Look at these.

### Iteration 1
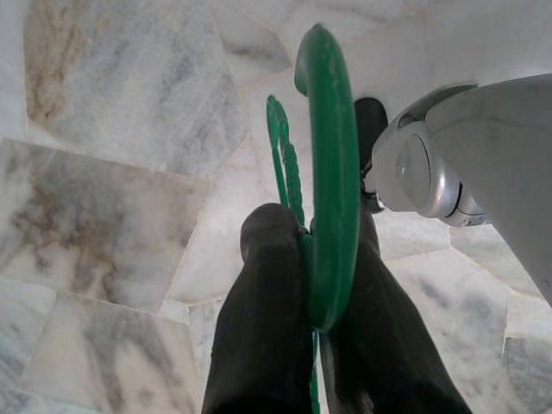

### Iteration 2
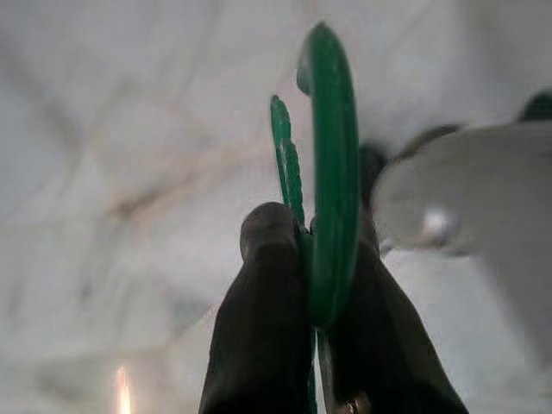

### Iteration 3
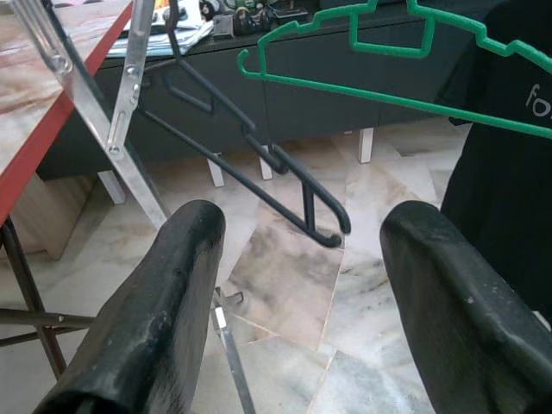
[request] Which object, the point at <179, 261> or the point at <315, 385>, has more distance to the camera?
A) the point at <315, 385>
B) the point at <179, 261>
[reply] A
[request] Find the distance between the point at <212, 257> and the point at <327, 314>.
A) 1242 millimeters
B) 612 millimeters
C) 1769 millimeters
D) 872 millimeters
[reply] D
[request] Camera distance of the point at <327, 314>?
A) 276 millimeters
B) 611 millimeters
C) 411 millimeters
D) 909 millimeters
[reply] D
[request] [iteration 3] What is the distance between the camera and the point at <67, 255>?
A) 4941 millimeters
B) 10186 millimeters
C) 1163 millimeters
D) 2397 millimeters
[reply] C
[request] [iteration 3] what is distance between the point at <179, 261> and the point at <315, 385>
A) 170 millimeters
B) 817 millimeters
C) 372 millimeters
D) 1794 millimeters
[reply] B
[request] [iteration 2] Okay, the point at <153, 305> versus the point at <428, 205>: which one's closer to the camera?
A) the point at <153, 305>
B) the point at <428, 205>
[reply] B
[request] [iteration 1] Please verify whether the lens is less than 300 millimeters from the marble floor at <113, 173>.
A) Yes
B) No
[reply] B
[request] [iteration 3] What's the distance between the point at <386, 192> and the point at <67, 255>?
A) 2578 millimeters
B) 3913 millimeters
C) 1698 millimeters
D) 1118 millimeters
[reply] D
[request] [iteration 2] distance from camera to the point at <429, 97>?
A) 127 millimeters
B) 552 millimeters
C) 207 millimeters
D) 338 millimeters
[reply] B
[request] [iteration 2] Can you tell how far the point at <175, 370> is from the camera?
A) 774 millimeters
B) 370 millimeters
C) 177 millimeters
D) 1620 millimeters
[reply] A
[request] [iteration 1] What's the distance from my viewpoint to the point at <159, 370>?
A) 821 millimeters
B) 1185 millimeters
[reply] A
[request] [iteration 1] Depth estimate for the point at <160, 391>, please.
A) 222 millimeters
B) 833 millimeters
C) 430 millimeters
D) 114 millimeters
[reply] B
